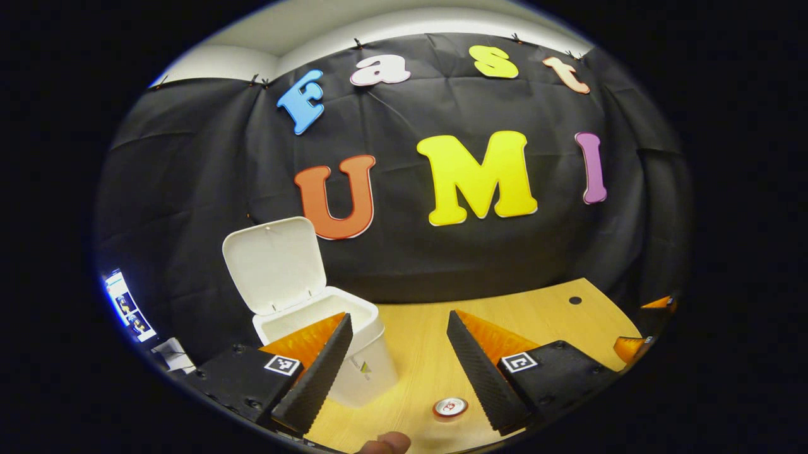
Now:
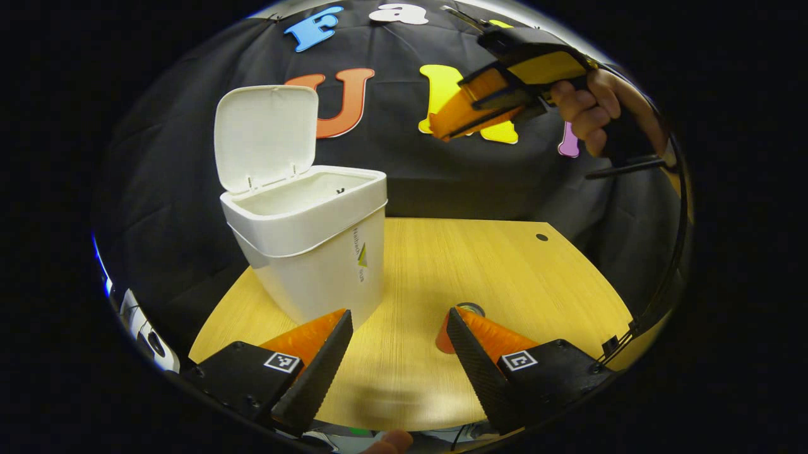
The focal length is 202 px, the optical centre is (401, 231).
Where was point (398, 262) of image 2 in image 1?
[422, 354]
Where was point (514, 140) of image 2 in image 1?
[533, 208]
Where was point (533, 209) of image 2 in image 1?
[568, 267]
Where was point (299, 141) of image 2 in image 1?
[307, 268]
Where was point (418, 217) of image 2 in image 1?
[448, 302]
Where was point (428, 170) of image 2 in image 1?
[448, 259]
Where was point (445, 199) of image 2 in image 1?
[471, 283]
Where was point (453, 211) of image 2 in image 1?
[481, 292]
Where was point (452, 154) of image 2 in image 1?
[469, 238]
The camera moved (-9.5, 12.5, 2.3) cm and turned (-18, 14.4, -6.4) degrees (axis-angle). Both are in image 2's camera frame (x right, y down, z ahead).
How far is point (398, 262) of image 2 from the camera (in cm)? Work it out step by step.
In image 1: (422, 354)
Lens distortion: too large to triangulate
Depth ≈ 51.1 cm
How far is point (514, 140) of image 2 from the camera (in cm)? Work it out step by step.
In image 1: (533, 208)
Lens distortion: too large to triangulate
Depth ≈ 52.6 cm
